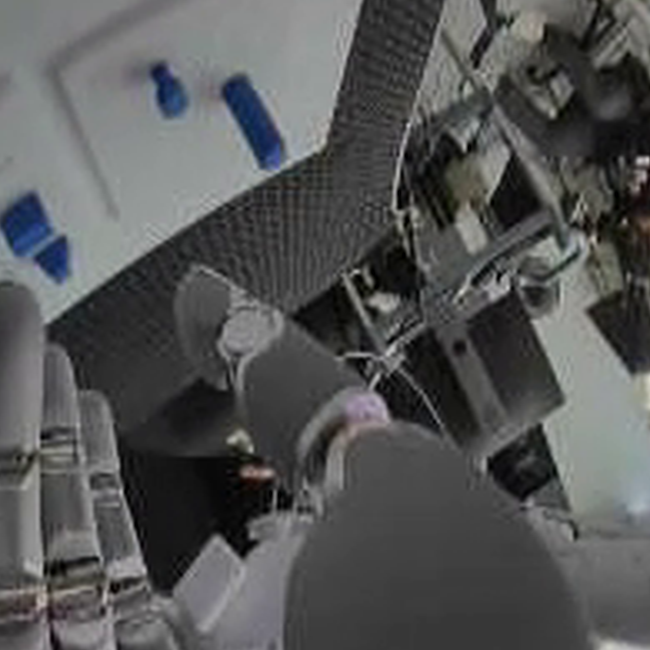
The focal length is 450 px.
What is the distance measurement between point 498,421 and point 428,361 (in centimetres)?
23.7

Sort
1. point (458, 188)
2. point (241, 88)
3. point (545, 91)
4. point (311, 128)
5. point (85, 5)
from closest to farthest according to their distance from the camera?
1. point (85, 5)
2. point (241, 88)
3. point (311, 128)
4. point (458, 188)
5. point (545, 91)

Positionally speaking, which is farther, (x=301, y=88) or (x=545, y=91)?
(x=545, y=91)

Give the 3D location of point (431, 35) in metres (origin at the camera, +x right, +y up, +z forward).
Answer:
(0.083, 0.172, 0.320)

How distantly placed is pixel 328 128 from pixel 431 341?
1.026 meters

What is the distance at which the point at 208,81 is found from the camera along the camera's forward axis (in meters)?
0.217

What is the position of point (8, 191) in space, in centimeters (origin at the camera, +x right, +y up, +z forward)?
(-13.7, 5.8, 17.1)

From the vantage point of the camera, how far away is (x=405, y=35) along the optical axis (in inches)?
11.86

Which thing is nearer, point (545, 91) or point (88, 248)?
point (88, 248)

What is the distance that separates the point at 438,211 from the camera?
4.837 feet

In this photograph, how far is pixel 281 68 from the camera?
0.246 metres

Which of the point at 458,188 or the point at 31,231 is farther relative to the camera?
the point at 458,188

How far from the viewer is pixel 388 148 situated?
43.5 centimetres

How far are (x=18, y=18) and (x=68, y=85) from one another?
0.034 metres

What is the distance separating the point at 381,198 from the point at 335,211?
0.257 feet

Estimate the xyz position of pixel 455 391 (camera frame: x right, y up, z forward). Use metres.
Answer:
(0.362, -0.134, 1.245)

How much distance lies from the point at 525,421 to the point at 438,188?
64.0cm

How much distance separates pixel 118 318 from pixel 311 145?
0.620 feet

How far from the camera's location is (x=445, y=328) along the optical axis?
4.173 feet

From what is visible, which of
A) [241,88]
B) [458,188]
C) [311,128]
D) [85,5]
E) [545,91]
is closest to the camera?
[85,5]

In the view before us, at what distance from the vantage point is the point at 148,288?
1.142ft

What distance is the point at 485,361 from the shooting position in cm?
132.1

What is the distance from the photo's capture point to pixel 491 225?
1.559 m
